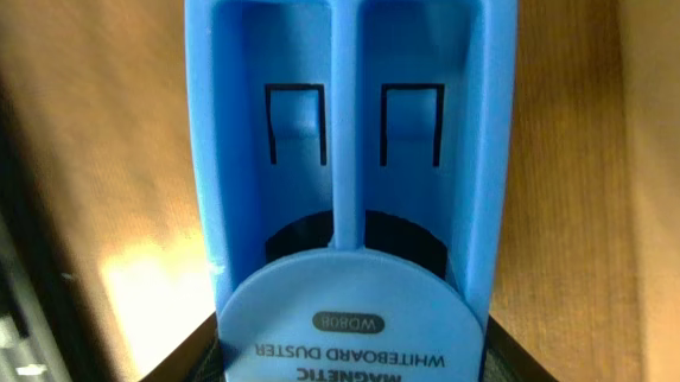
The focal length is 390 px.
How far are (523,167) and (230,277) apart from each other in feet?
0.371

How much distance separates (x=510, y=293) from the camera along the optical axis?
0.152 meters

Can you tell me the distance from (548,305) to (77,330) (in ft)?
0.775

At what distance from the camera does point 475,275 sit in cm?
6.6

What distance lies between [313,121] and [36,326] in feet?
0.707

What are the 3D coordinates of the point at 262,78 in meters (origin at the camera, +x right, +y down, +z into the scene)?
(-0.014, -0.021, 0.071)

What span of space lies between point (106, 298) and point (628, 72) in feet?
0.832

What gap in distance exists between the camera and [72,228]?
201 mm

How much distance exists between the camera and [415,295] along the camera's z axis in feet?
0.217

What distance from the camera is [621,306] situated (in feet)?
0.465

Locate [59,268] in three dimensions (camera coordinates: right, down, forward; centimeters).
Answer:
(-14.9, 4.1, 21.0)

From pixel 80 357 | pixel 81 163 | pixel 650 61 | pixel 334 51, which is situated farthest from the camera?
pixel 80 357

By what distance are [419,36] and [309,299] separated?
0.049 m

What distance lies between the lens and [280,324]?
71 millimetres

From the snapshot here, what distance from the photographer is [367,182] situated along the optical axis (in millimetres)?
73

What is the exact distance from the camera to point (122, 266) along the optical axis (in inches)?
7.85

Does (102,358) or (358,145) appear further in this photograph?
(102,358)

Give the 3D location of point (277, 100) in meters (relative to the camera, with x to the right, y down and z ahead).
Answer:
(-0.012, -0.017, 0.071)

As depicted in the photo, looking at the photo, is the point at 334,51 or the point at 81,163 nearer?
the point at 334,51

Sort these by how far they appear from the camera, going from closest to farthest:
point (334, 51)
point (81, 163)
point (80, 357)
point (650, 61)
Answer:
1. point (334, 51)
2. point (650, 61)
3. point (81, 163)
4. point (80, 357)

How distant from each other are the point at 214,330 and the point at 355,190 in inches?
1.62

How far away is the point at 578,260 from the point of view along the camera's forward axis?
0.142 m
